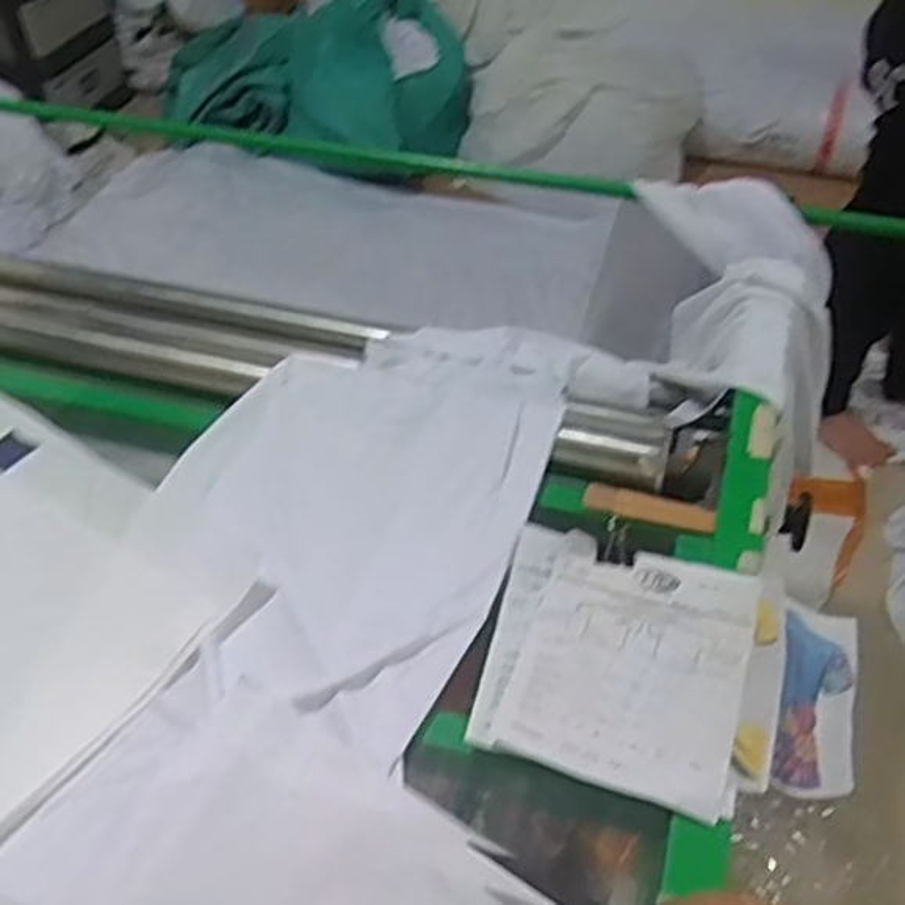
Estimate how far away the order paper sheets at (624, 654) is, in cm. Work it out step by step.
Edge pixels: (487, 652), (776, 724)
Physical span ≈ 22.9 cm
Apparent span = √((776 - 487)² + (724 - 652)²) = 298 px
Focal length ≈ 950 px
Depth = focal length · physical span / apparent span = 950 · 22.9 / 298 = 73.0 cm
